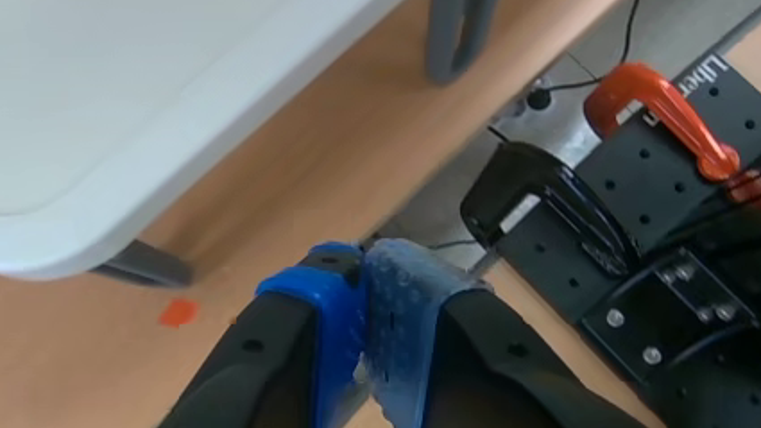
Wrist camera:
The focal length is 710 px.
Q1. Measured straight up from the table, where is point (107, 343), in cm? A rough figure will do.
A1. Approx. 0 centimeters.

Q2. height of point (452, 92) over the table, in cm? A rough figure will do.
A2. Approx. 0 centimeters.

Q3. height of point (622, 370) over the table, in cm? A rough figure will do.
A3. Approx. 3 centimeters.

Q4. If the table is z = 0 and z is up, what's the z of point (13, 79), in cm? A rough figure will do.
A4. Approx. 23 centimeters.

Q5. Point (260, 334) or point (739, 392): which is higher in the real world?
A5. Point (260, 334).

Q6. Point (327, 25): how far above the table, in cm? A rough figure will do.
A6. Approx. 22 centimeters.

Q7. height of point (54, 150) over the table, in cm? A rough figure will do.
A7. Approx. 23 centimeters.

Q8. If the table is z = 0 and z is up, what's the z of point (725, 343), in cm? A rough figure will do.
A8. Approx. 3 centimeters.

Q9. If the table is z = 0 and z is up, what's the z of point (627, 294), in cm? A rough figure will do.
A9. Approx. 3 centimeters.

